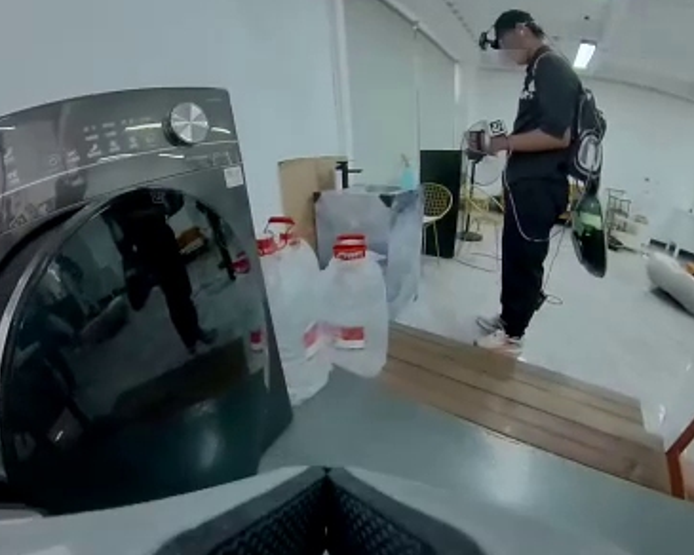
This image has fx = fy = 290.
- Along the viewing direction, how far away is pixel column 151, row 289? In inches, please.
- Roughly 14.7 inches.
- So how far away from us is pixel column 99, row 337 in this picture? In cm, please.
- Roughly 30.9 centimeters.
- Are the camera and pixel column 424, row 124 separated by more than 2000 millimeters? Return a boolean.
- True
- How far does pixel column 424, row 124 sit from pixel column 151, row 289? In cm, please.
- Roughly 366.1 centimeters.
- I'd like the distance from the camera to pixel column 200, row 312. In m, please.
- Roughly 0.453 meters.
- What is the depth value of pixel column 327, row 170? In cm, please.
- Roughly 178.0 centimeters.
